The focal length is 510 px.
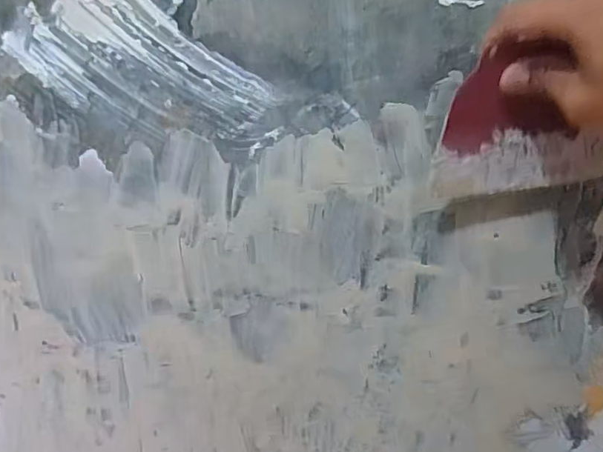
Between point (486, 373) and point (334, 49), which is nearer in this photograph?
point (334, 49)

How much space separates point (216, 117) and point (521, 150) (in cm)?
21.1

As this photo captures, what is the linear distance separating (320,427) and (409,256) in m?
0.174

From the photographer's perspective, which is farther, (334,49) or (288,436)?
(288,436)

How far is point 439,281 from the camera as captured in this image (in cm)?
39.8

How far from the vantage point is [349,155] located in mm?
371

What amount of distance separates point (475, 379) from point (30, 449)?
0.390 metres

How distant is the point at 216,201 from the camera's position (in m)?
0.387

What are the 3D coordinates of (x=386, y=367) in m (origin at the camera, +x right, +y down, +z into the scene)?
(0.071, 0.118, 0.424)

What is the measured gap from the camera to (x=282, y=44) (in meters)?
0.349

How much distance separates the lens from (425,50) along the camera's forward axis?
34.5 centimetres

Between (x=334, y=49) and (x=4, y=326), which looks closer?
(x=334, y=49)

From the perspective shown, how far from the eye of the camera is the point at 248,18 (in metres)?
0.344

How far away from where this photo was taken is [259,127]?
0.368 m

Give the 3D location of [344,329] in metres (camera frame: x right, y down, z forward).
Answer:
(0.035, 0.084, 0.416)

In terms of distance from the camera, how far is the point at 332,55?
0.350 metres

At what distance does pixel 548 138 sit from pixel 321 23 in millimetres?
169

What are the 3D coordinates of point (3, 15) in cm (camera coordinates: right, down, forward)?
(-19.5, -13.9, 35.3)

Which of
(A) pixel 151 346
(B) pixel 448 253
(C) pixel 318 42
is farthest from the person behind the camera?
(A) pixel 151 346

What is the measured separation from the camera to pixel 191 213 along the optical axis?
0.391m

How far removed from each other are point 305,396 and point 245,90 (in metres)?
0.255

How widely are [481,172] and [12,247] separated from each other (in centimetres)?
35.1

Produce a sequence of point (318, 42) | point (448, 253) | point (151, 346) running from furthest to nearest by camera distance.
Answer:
point (151, 346) > point (448, 253) > point (318, 42)
